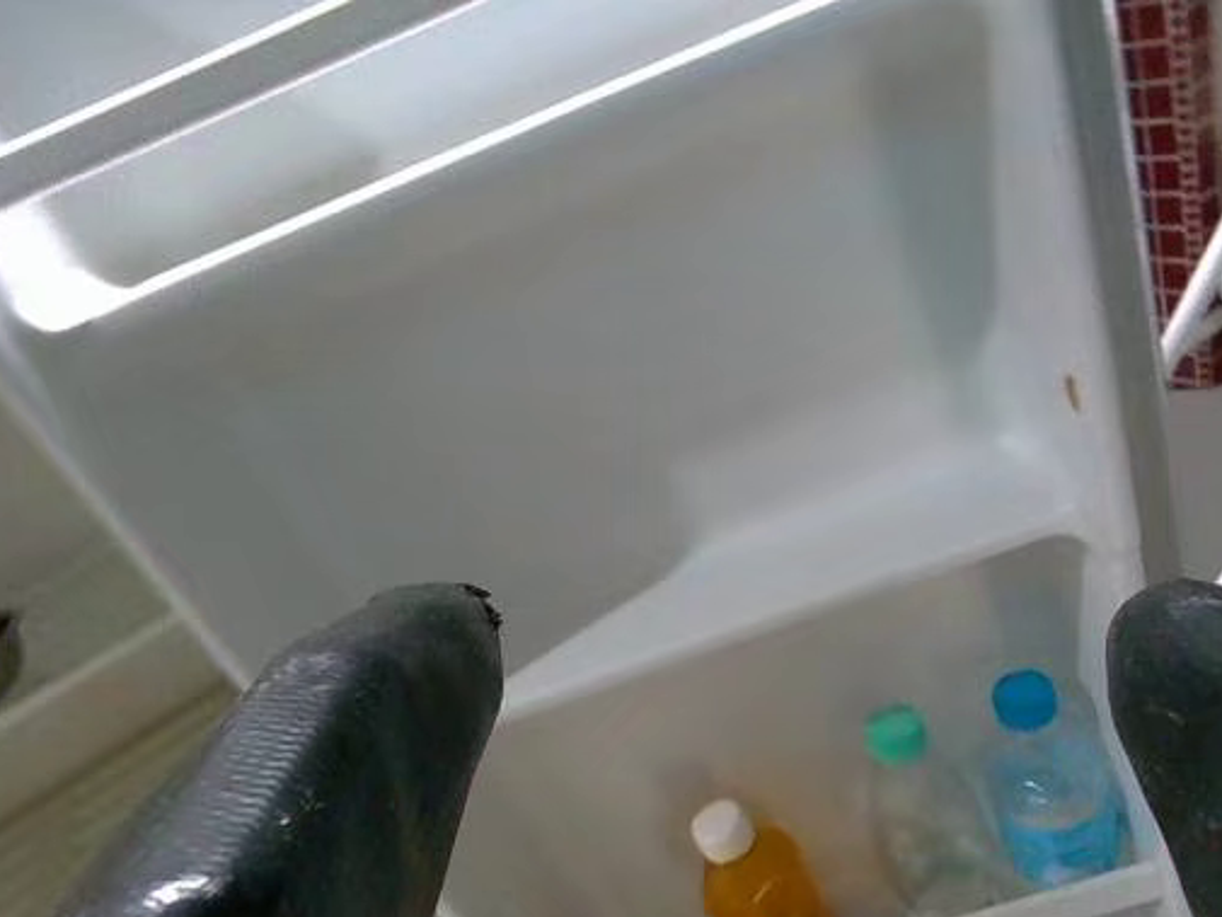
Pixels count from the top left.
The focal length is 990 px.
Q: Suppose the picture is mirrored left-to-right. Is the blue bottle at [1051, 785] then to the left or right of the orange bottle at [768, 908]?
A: left
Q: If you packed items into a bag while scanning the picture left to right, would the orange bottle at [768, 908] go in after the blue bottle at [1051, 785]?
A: no
